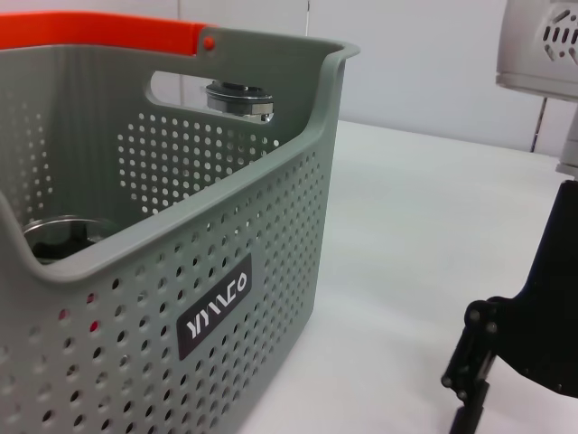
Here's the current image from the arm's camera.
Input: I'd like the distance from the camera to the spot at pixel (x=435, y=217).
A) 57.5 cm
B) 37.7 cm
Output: A
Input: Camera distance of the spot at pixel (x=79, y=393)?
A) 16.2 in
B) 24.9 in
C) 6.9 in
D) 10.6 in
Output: C
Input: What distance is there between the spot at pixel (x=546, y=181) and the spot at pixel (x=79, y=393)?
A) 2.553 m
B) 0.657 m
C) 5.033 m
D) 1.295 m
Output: B
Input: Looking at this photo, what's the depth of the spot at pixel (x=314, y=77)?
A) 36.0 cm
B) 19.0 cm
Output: A
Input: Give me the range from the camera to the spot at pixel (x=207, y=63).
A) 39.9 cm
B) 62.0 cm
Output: A
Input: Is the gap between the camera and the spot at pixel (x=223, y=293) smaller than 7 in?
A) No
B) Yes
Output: A
